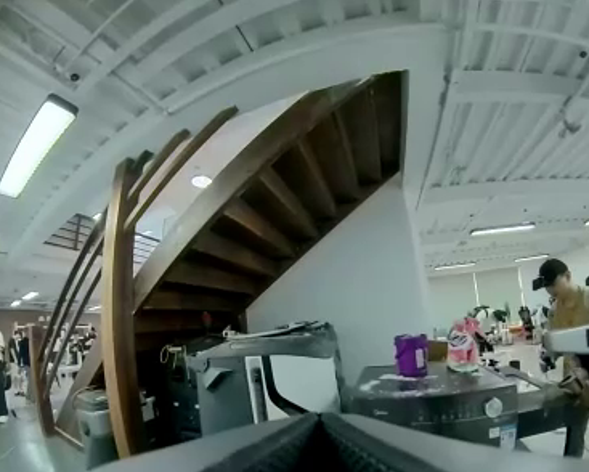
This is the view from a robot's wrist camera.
camera to the wooden staircase at x=145, y=284 distance pls
It's 1.35m away.
Estimate the camera's range to the spot at x=305, y=77.
That's 1.23m.
Estimate how far from the lens the spot at x=199, y=392 is.
0.92m from the camera.
what is distance of the spot at x=418, y=119 to the camera
It's about 1.49m away.
Who is nearer to the camera, the spot at x=515, y=154 or the spot at x=162, y=143?
The spot at x=162, y=143 is closer.
